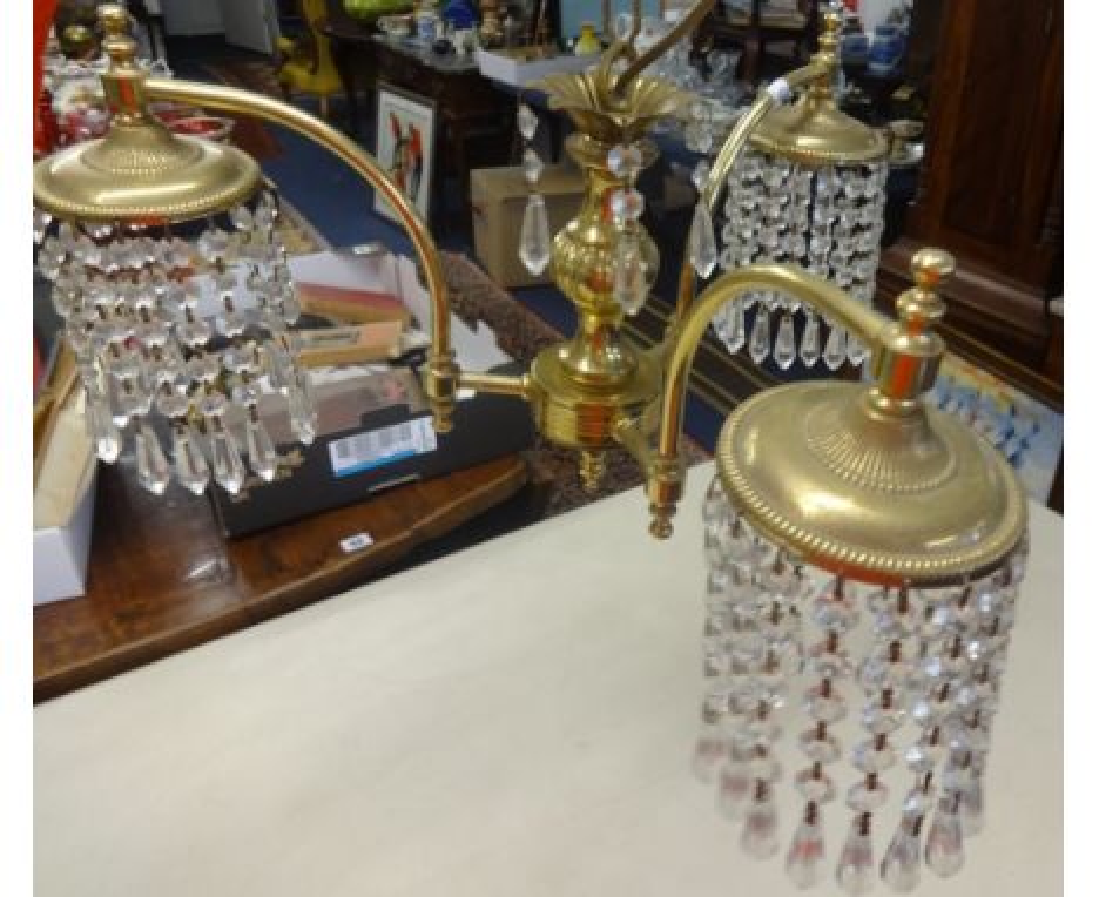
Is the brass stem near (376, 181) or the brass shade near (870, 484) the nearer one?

the brass shade

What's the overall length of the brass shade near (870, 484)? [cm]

13 cm

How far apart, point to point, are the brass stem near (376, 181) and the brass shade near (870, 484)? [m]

0.28 m

